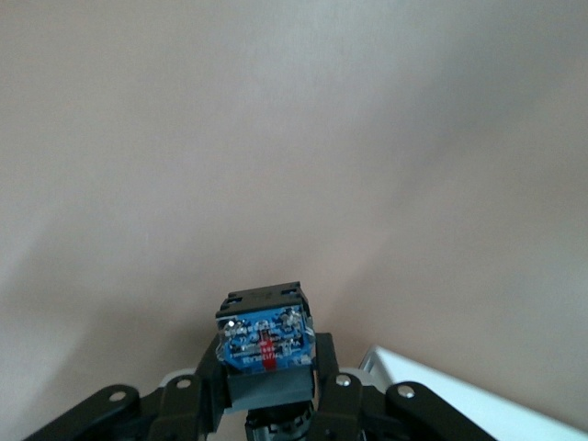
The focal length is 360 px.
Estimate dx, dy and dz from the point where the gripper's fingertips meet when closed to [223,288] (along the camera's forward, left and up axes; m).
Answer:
(0.216, 0.067, -0.011)

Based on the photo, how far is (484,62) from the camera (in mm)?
349

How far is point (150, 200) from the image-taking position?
0.358 meters

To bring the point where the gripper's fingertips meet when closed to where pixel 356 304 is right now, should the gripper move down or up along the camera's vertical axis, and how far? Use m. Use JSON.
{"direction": "down", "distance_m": 0.032}

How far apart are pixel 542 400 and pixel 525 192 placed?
10.37 inches

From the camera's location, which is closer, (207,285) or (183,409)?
(183,409)

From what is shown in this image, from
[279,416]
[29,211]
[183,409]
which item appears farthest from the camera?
[29,211]

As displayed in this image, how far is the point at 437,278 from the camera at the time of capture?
1.289ft

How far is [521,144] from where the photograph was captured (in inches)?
14.49

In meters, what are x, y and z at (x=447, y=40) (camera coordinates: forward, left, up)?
(0.343, -0.148, 0.177)

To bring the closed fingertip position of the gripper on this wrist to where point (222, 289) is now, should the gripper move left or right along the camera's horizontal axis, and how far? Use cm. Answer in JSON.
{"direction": "left", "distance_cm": 6.8}

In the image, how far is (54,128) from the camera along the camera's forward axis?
33.9cm

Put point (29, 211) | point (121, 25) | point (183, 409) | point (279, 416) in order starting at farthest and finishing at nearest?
point (29, 211) → point (121, 25) → point (279, 416) → point (183, 409)

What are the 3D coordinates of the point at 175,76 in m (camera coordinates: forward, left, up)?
(0.337, 0.114, 0.138)

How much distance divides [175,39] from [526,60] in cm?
34.4

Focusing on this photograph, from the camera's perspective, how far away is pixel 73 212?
13.97 inches

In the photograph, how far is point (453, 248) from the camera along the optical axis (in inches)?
15.22

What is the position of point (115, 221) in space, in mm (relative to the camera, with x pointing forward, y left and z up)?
(359, 184, 0)

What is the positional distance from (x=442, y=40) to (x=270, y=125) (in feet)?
0.611

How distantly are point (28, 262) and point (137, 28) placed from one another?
257mm

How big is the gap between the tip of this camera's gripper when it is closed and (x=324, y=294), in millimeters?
230

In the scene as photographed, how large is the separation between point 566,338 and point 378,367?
23.8 centimetres

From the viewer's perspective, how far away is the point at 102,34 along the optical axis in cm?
32.6

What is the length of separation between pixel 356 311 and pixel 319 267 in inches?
2.67

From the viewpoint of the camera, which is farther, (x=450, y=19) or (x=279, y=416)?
(x=450, y=19)

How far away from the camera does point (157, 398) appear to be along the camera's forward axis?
0.383 ft

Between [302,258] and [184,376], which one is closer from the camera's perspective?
[184,376]
